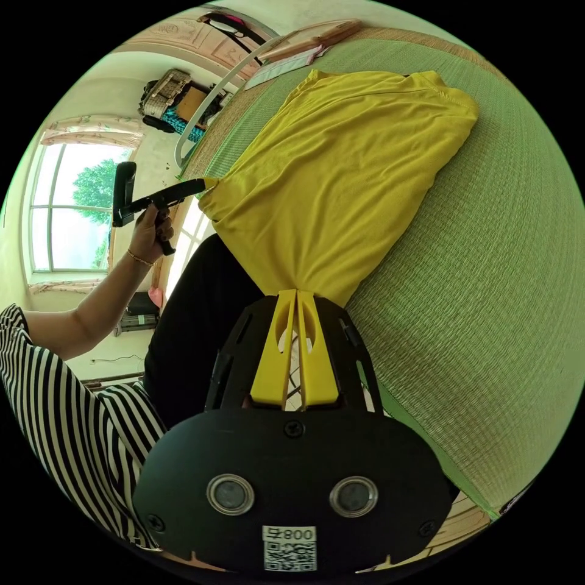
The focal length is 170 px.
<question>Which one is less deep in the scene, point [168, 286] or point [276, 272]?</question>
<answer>point [276, 272]</answer>
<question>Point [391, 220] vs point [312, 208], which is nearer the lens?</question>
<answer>point [391, 220]</answer>
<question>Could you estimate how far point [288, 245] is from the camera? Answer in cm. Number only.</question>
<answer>25</answer>
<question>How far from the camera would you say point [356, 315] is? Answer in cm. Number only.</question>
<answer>22</answer>
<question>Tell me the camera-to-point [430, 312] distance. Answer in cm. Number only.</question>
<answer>17</answer>
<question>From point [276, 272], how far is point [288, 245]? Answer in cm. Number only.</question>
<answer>4</answer>
